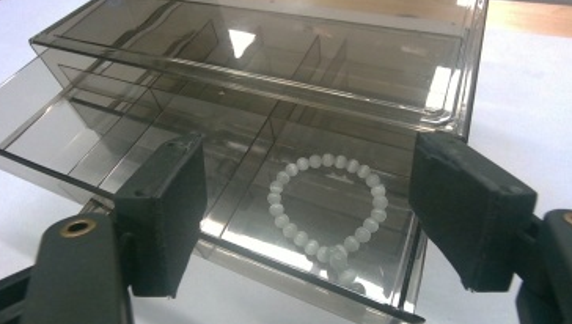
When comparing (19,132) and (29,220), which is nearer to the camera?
(19,132)

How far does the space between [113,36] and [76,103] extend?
4.7 centimetres

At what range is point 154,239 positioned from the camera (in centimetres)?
7.2

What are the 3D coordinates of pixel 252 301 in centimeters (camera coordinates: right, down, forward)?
(-1.9, 7.9, 19.5)

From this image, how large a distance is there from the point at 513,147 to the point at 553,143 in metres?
0.029

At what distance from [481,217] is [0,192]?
323 mm

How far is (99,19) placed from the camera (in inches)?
8.28

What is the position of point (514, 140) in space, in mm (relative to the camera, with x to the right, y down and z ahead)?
(166, -16, 248)

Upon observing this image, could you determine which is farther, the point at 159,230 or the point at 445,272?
the point at 445,272

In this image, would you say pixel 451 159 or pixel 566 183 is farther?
pixel 566 183

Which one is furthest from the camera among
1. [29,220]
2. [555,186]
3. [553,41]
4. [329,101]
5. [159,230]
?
[553,41]

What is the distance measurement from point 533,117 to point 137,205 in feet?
0.963

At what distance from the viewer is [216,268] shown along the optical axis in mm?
209

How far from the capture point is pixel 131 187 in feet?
0.242

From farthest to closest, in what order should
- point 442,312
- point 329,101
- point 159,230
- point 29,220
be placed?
point 29,220 > point 442,312 > point 329,101 > point 159,230

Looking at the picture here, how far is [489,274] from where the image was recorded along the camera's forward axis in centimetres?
7.7

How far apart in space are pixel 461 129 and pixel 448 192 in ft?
0.108

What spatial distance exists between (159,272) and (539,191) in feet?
0.794

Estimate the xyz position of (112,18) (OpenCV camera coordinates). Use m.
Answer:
(-0.111, -0.092, 0.215)

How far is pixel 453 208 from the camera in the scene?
85 millimetres

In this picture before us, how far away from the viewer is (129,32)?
21.4 centimetres

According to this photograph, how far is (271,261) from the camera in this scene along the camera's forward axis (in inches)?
4.06

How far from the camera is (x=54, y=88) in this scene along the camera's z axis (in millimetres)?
204
